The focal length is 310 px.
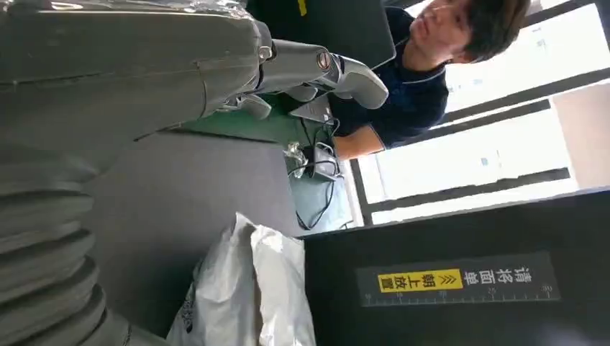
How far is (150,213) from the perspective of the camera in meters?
0.26

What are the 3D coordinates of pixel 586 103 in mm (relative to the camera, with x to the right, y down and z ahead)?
(1618, -415, 1780)

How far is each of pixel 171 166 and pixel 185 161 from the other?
20mm

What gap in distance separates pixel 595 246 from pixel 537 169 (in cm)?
211.6

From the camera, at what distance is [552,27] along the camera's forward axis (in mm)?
1837

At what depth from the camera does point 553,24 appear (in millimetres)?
1833

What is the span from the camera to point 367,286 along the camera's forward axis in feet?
1.24

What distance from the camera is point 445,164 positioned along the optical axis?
2294mm

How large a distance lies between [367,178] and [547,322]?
2.30 metres

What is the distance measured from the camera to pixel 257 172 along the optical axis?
42.2 centimetres

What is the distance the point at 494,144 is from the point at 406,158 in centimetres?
60.9

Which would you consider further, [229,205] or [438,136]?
[438,136]

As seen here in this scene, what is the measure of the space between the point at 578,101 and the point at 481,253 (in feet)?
6.88

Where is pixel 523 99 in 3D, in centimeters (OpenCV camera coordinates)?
(136.2, -47.6, 194.6)

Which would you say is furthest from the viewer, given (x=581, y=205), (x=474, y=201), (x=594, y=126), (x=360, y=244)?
(x=474, y=201)

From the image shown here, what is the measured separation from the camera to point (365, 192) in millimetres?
2594

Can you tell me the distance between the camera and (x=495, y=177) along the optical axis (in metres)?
2.13

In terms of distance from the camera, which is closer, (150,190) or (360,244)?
(150,190)

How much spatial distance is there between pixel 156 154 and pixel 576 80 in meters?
2.35

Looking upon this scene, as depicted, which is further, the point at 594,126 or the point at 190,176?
the point at 594,126

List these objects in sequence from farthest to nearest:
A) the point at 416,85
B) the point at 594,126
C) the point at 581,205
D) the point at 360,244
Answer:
the point at 594,126, the point at 416,85, the point at 360,244, the point at 581,205

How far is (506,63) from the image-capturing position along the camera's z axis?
6.471 ft

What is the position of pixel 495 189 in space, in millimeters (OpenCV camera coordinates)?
(1310, 104, 2163)
